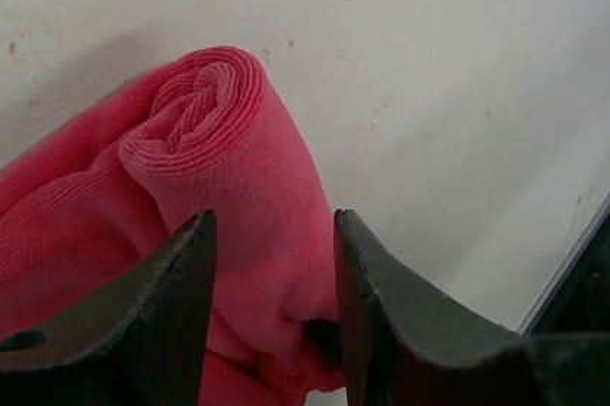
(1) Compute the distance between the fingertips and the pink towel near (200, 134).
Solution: around 3.5 centimetres
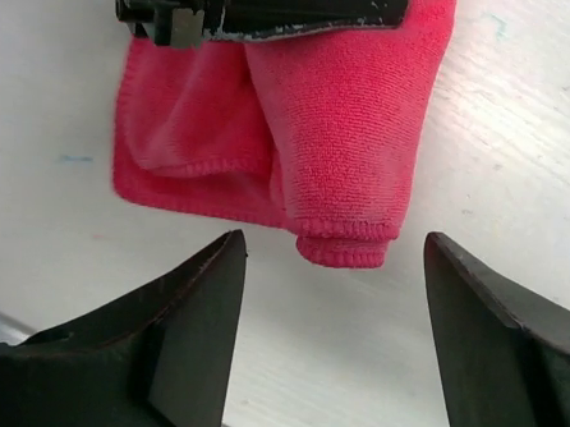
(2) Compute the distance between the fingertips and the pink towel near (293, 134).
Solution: around 4.1 centimetres
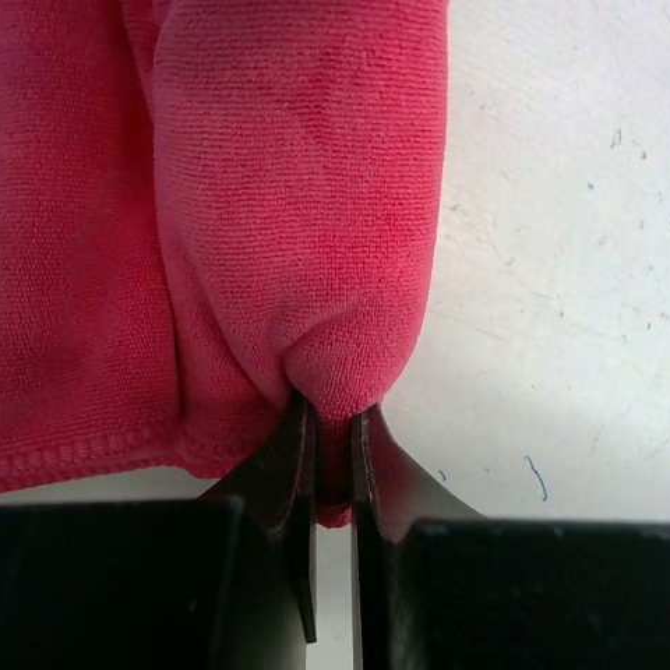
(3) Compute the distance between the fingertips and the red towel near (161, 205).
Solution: around 6.9 centimetres
